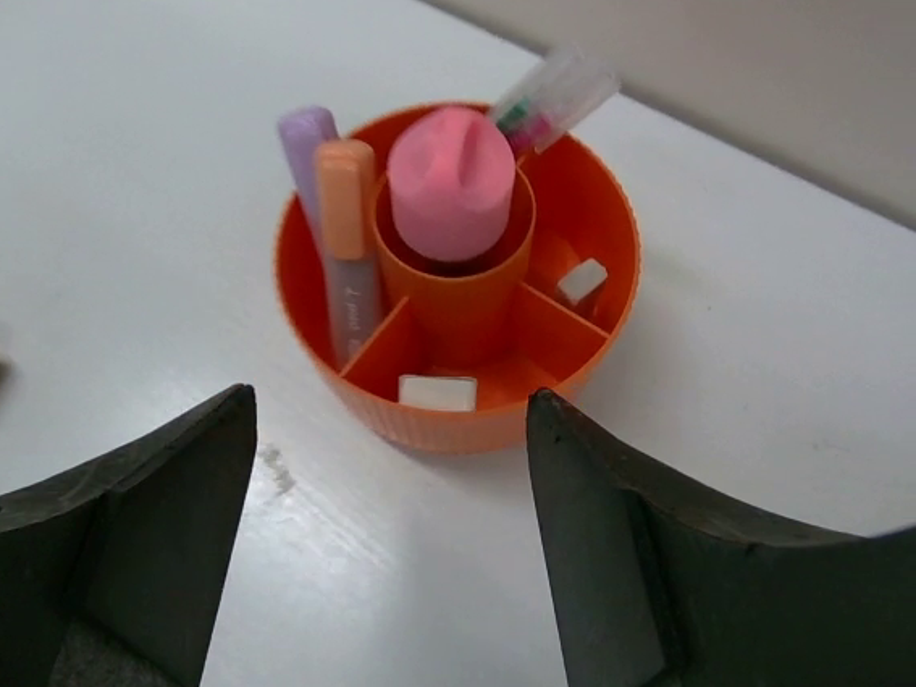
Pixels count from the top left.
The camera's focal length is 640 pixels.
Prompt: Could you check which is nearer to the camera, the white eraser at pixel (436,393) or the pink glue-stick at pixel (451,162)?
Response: The pink glue-stick

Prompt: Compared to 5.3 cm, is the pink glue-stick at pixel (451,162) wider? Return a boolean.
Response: False

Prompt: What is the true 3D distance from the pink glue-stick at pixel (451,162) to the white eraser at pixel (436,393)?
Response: 0.092 m

